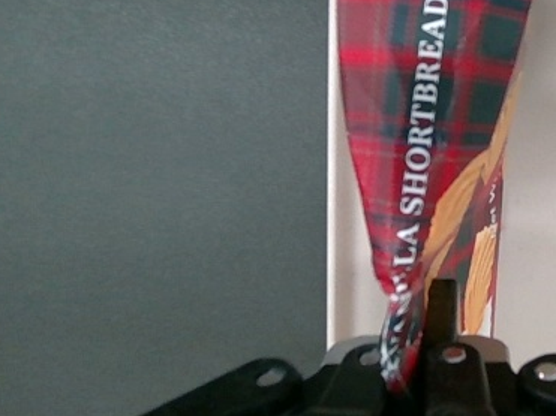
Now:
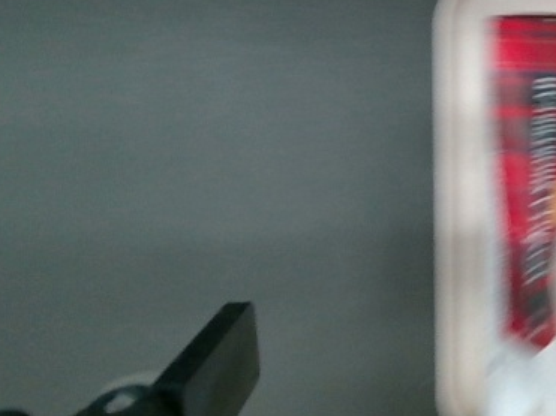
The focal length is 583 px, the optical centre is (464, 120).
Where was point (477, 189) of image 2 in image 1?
hidden
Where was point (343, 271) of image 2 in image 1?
[208, 307]
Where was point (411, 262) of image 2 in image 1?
[298, 297]
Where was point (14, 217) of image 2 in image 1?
out of view
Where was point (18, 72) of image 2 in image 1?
out of view
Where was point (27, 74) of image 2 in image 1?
out of view
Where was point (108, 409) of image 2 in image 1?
on the gripper
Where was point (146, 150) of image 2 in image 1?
out of view
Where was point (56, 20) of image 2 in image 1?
out of view
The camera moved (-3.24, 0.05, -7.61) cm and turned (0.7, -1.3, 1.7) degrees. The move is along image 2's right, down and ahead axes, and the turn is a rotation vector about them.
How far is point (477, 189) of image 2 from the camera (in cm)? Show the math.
Match in image 1: hidden, so can't triangulate
Depth ≈ 31.1 cm
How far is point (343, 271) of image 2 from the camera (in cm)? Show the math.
Match in image 1: (208, 307)
Lens distortion: small
With the camera's turn undone = (208, 307) rotated by (-0.7, 1.3, -1.7) degrees = (228, 320)
Shift in x = 228 − 343 = -115 px
Pixels from centre = 228 − 464 = -236 px
Depth = (focal length × move right − pixels from centre × move ahead) ÷ shift = (583 × (-3.24) − (-236) × (-7.61)) ÷ (-115) = (-1888.92 − 1795.96) ÷ (-115) = -3684.88 ÷ (-115) = 32.0 cm
